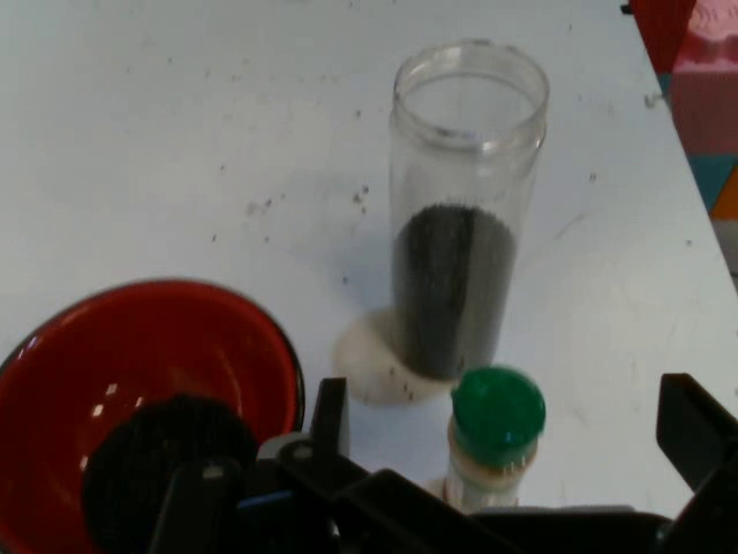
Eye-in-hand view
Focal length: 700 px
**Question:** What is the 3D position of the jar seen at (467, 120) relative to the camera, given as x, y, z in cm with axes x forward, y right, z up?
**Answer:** 30.8, 4.3, 6.9

